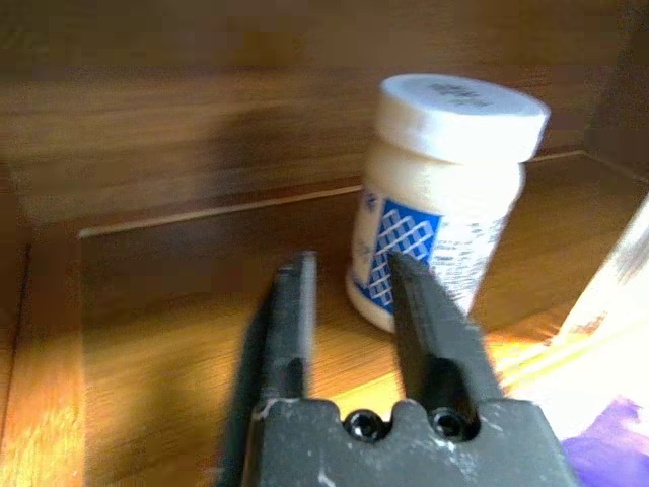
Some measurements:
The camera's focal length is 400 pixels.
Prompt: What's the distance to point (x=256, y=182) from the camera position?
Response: Around 0.269 m

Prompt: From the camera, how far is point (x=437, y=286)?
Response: Around 0.093 m

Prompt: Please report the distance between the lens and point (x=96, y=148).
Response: Around 0.215 m

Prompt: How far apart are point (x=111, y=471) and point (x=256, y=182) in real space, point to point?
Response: Around 0.186 m

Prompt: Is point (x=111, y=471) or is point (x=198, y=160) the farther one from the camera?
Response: Point (x=198, y=160)

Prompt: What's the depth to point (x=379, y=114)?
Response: Around 0.142 m

